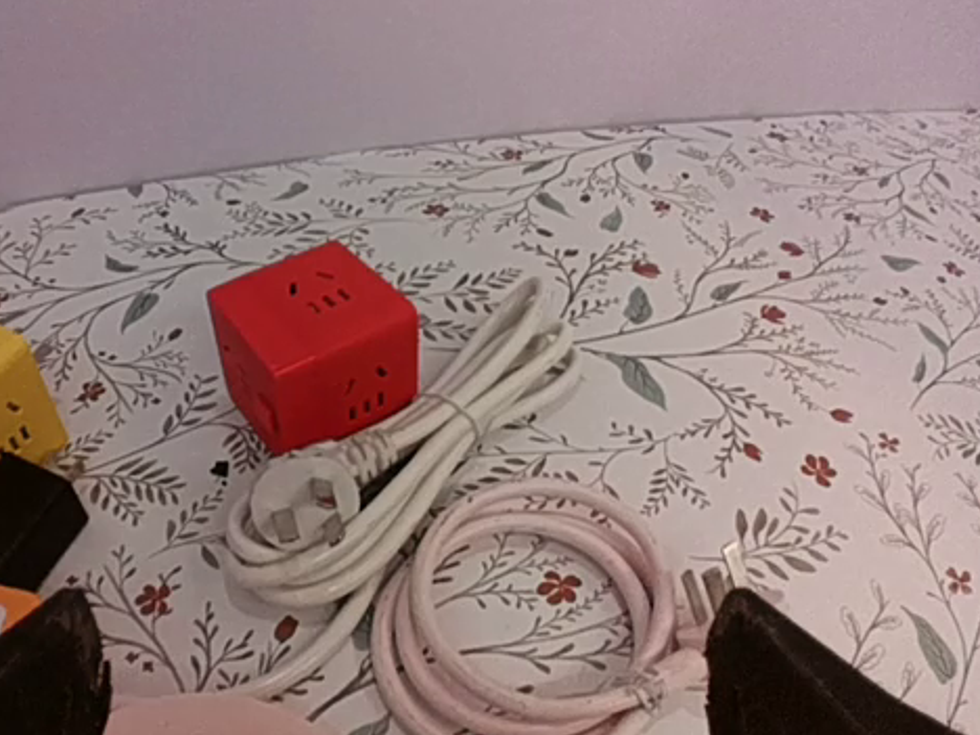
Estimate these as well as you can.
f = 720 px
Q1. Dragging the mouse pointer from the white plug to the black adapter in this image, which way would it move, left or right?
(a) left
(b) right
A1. (a) left

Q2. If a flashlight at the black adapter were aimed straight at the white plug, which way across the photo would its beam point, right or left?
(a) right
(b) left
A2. (a) right

